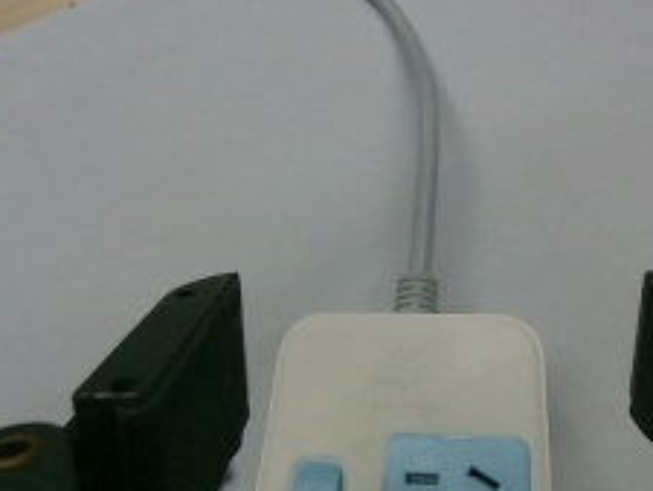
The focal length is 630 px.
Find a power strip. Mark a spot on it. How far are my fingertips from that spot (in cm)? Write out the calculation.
Where the fingertips would meet: at (449, 306), depth ≈ 11.2 cm
Power strip: at (407, 402), depth ≈ 15.8 cm
Forward = object depth − fingertip depth = 15.8 − 11.2 = 4.6 cm
Right of the fingertips ≈ -0.6 cm
Down from the fingertips ≈ 2.7 cm
Distance = √(forward² + right² + down²) = √(4.6² + (-0.6)² + 2.7²) = 5.4 cm
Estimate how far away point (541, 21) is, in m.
0.265
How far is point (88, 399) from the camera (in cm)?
6.8
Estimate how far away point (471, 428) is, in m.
0.153
